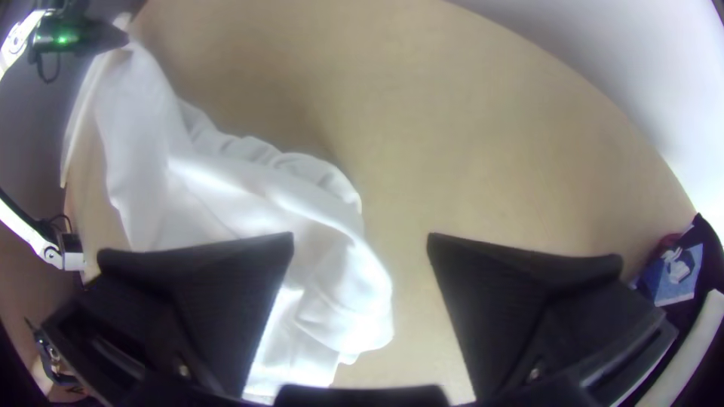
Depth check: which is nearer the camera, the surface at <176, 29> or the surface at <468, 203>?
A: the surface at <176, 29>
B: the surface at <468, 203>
B

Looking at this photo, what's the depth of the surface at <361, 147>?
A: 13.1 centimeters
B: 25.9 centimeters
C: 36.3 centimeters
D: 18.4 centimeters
D

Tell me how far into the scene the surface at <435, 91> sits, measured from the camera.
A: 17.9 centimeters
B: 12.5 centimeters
A

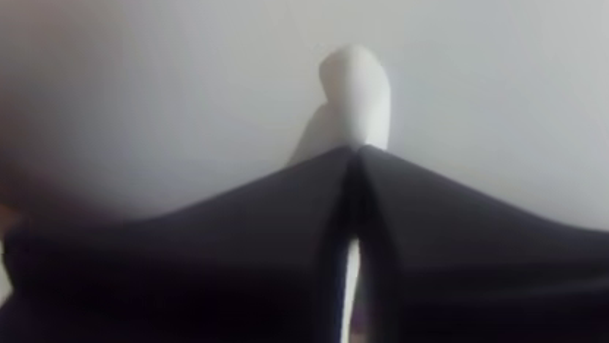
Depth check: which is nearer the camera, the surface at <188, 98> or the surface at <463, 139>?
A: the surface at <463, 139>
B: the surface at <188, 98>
A

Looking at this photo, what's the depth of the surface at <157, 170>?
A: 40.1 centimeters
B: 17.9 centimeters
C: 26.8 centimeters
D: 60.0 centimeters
D

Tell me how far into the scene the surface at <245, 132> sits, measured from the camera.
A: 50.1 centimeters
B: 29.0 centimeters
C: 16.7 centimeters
A

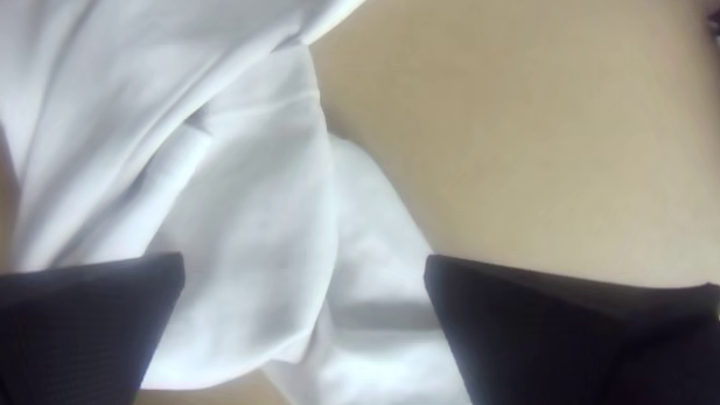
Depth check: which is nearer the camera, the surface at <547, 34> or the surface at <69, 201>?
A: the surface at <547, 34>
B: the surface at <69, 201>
B

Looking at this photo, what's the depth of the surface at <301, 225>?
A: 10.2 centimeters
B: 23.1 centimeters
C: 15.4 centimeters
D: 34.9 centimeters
C

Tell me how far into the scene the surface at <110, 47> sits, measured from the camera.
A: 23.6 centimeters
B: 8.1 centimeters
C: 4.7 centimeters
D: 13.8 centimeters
D

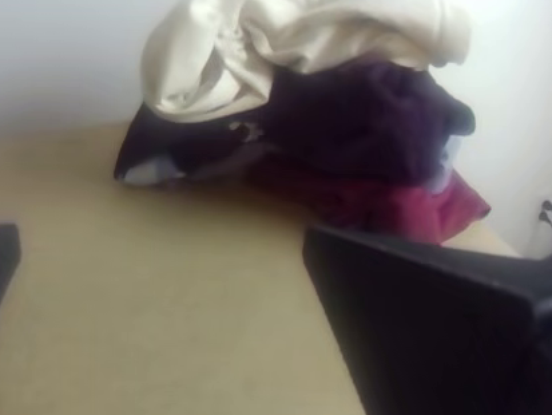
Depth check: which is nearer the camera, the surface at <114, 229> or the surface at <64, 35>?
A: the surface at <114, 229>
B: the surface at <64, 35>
A

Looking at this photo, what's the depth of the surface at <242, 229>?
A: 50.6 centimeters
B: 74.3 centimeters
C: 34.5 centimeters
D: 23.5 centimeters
C

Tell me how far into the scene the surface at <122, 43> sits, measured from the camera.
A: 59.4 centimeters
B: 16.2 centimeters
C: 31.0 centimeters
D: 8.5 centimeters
A

